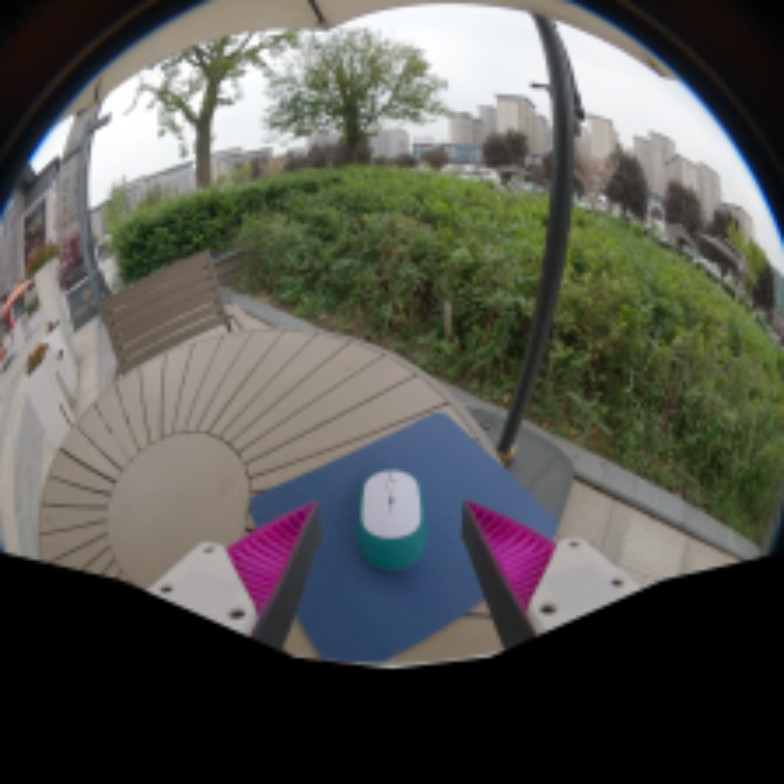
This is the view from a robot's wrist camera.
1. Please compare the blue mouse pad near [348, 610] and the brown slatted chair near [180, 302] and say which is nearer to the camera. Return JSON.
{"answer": "blue mouse pad"}
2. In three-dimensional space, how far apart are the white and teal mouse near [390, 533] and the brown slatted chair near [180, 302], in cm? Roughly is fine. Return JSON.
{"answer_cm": 103}
